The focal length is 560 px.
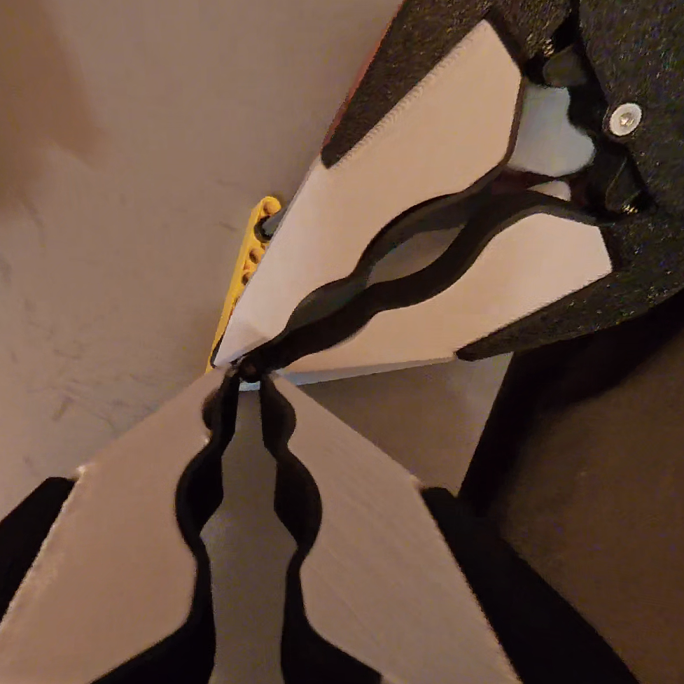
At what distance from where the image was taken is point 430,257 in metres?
0.220

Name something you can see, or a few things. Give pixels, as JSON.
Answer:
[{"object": "thin yellow toy beam", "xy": [248, 263]}]

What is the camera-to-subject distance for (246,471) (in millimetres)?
180

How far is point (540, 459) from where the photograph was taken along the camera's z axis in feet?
0.730

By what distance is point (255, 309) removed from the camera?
6.08 inches

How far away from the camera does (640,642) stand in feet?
0.597

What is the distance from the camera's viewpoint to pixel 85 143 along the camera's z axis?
170mm

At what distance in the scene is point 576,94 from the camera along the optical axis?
0.147 m

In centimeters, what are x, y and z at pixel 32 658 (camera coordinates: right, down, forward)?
(-3.7, 3.8, 5.7)

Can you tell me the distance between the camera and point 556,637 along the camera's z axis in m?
0.070
